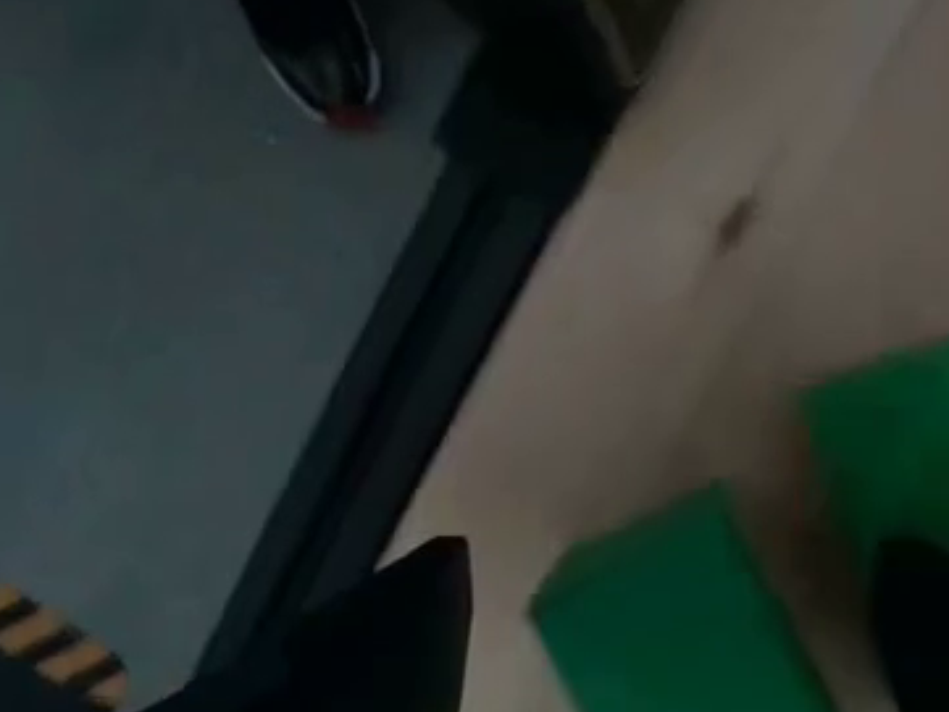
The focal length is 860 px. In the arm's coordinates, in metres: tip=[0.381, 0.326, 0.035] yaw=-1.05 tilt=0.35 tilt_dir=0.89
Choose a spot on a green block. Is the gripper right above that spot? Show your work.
Green block: pixel (663, 623)
Going straight down, the gripper lands at: (671, 562)
Gap right in the image ≈ -0.001 m
Gap up in the image ≈ -0.008 m
Image right, in the arm's axes = (cos(yaw), sin(yaw)) = (cos(-1.05), sin(-1.05)) = (0.498, -0.867)
Image up, in the arm's axes = (-sin(yaw), cos(yaw)) = (0.867, 0.498)
Move = gap right × image right + gap up × image up = -0.001 × (0.498, -0.867) + (-0.008) × (0.867, 0.498) = (-0.007, -0.003) m
Target = tip + move = (0.381, 0.326) + (-0.007, -0.003) = (0.374, 0.323) m
Distance to move = √((-0.007)² + (-0.003)²) = 0.008 m
Lined up (within 0.02 m)? 0.008 < 0.02, so yes
